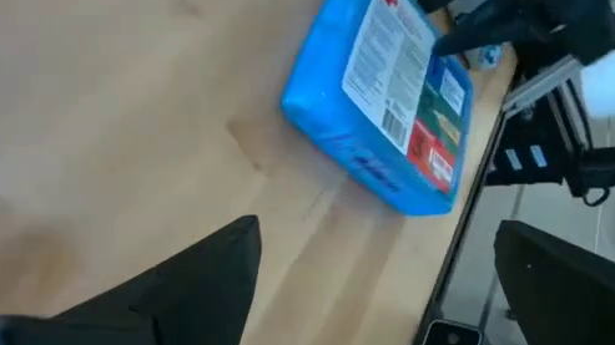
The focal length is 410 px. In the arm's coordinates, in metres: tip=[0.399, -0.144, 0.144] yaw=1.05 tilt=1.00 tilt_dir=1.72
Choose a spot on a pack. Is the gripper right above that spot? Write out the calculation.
Pack: at (374, 92)
Where the gripper would land: (149, 237)
Gap right in the image ≈ 0.114 m
Gap up in the image ≈ 0.094 m
Image right, in the arm's axes = (cos(yaw), sin(yaw)) = (cos(1.05), sin(1.05)) = (0.498, 0.867)
Image up, in the arm's axes = (-sin(yaw), cos(yaw)) = (-0.867, 0.498)
Move = gap right · image right + gap up · image up = 0.114 · (0.498, 0.867) + 0.094 · (-0.867, 0.498) = (-0.025, 0.146) m
Goal = tip + move = (0.399, -0.144) + (-0.025, 0.146) = (0.374, 0.002) m
Distance to move = √((-0.025)² + 0.146²) = 0.148 m
Lined up (within 0.02 m)? 0.148 ≥ 0.02, so no
